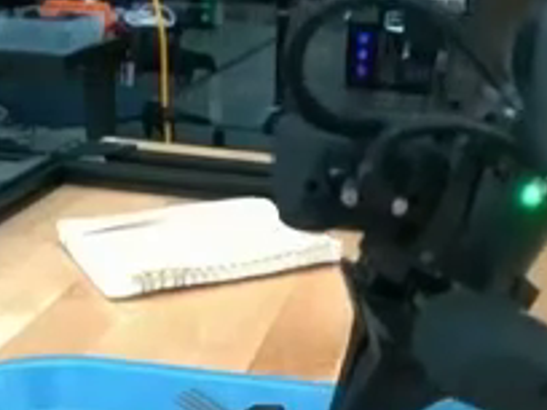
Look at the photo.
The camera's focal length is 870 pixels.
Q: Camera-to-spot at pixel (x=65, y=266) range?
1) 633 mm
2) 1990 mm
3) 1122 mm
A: 1
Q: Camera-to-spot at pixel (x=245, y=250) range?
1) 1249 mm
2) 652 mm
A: 2
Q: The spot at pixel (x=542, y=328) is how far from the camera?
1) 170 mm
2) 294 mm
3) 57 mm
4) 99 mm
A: 2
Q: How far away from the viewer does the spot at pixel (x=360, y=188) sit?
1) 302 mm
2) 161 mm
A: 1
